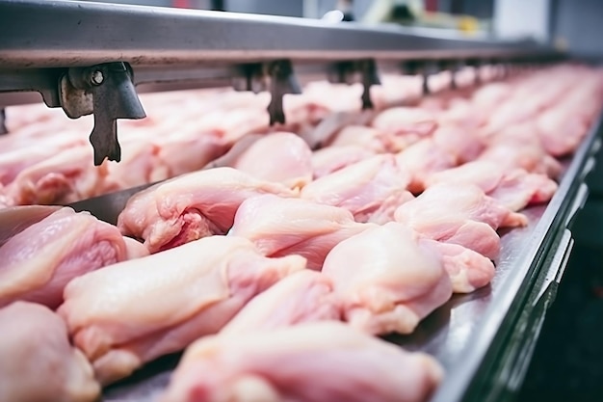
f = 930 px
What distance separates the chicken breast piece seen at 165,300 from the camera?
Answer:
55.9 centimeters
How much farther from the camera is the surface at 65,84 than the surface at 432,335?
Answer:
12.6 centimeters
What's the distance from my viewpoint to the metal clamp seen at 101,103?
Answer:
71.0 centimeters
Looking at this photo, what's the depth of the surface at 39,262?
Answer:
58.1 centimeters
